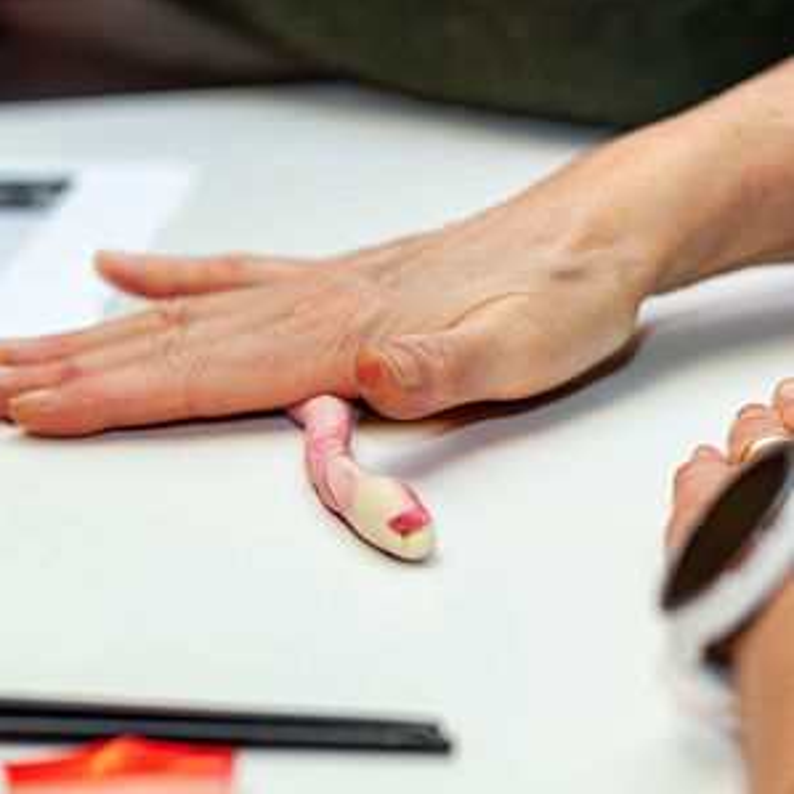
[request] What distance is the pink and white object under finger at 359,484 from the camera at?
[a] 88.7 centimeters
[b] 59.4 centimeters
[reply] [b]
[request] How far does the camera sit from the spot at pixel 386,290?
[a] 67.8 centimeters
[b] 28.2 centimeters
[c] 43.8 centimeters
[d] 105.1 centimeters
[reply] [a]
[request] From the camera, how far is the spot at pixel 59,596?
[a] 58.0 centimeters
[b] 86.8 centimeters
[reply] [a]
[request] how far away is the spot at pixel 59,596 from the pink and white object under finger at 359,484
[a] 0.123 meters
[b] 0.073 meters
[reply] [b]
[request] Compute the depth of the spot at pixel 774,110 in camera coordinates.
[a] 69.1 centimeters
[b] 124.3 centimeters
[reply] [a]
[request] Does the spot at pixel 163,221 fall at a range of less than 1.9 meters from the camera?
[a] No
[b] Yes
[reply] [b]
